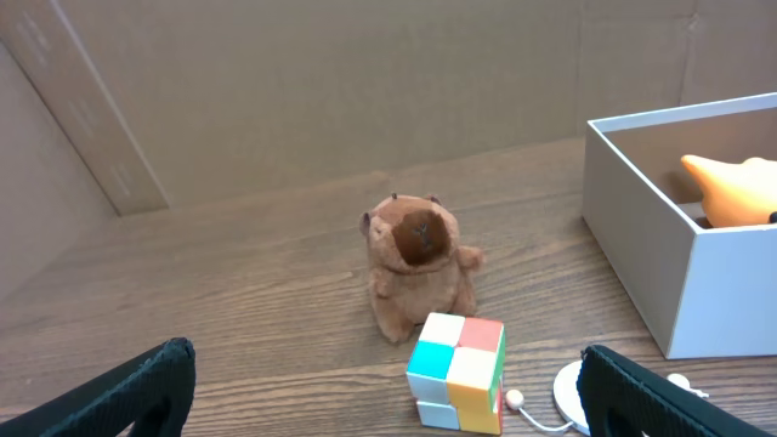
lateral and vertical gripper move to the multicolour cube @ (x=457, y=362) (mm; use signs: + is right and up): 40, -103
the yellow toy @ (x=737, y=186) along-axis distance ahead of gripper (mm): 221
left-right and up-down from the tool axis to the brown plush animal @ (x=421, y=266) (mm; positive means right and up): 23, -81
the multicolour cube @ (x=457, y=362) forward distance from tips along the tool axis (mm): 98
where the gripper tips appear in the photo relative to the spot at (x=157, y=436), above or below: above
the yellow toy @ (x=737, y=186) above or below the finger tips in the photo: above
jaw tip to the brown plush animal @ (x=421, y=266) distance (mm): 186
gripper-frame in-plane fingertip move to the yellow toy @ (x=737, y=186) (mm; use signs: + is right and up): 277, -41
